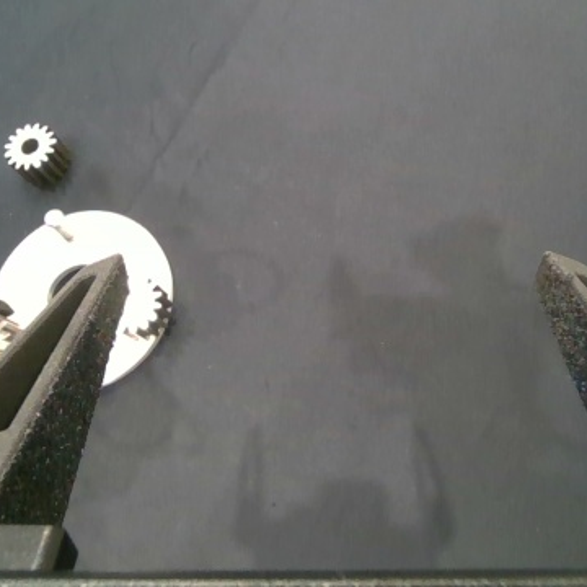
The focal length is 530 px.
required jaw opening for the gear @ (35, 149): 5.1 centimeters
sensor-to-gear @ (35, 149) distance: 43.2 centimeters
